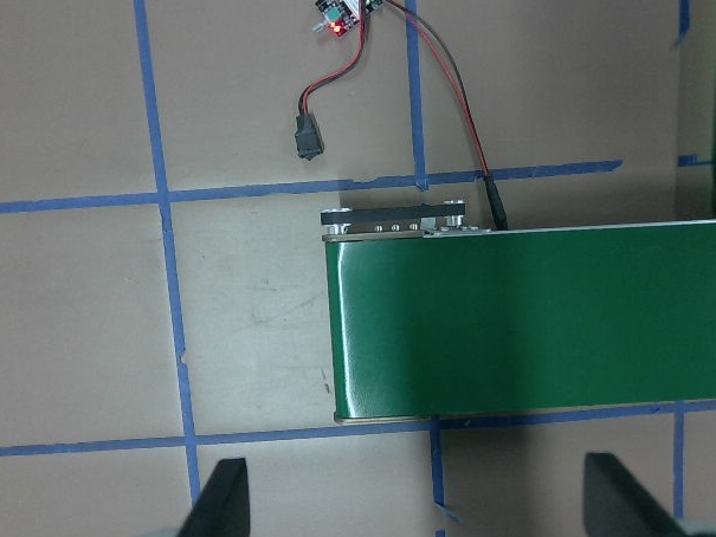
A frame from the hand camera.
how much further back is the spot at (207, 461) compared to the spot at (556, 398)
0.095 m

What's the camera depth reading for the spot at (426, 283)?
0.443 m

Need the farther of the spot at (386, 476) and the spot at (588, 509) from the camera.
the spot at (386, 476)

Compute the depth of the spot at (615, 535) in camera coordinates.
0.124 m

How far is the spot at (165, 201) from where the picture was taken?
0.513 m

